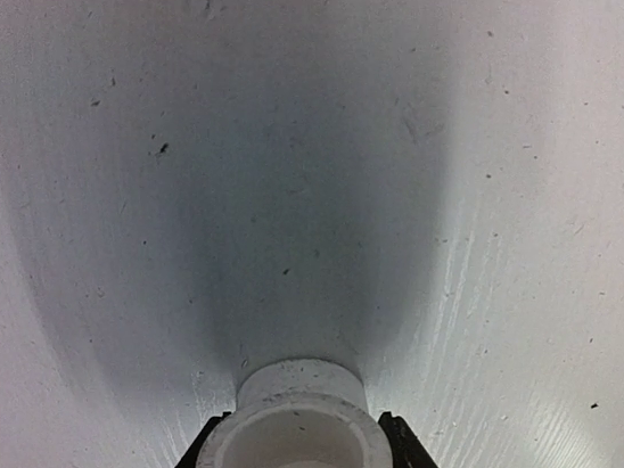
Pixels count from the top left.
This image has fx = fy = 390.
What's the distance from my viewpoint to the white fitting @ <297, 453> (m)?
That's 0.074 m.
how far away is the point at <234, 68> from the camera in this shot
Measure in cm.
I'd estimate 7.3 cm.
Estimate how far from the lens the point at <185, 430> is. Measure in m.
That's 0.109 m.
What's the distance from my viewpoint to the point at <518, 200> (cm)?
8.9 cm from the camera.
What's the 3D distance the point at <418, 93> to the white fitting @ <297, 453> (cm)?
I'd say 8.1 cm.
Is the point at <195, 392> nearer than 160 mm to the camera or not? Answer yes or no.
Yes.
